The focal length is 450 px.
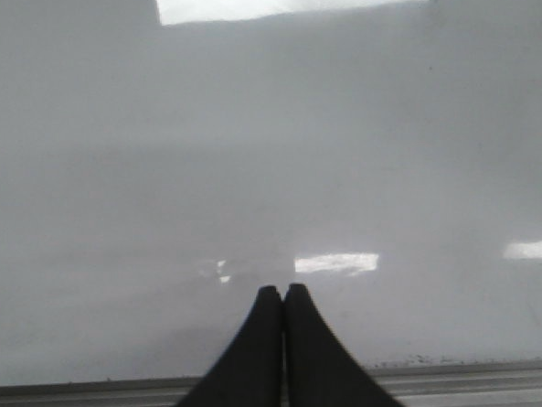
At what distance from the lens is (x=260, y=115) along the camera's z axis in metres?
0.174

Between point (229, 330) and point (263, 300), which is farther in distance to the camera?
point (229, 330)

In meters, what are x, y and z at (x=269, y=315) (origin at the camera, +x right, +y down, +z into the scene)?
(0.000, 0.024, 0.095)

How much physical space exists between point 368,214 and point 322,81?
55 mm

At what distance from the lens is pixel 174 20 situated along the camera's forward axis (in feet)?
0.574

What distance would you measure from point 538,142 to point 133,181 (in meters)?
0.158

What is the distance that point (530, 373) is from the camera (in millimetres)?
169

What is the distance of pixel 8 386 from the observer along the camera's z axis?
16.7 centimetres

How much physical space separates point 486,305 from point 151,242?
0.129 meters

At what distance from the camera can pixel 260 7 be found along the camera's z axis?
0.573ft

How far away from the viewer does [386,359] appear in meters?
0.168

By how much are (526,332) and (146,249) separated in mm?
146

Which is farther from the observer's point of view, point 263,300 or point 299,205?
point 299,205

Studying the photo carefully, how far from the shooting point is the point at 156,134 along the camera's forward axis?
173 millimetres

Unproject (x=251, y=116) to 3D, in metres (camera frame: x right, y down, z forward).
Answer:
(-0.007, -0.034, 0.174)

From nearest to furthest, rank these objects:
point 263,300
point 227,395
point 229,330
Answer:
point 227,395 → point 263,300 → point 229,330

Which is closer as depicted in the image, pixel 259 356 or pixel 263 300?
pixel 259 356

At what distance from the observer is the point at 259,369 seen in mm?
76

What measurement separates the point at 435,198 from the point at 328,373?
0.383 feet

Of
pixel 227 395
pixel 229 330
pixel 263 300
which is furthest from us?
pixel 229 330

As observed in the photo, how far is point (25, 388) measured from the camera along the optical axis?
0.541 feet

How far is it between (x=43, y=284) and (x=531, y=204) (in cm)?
18.8

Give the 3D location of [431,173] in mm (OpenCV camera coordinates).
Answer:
(63, -12, 173)
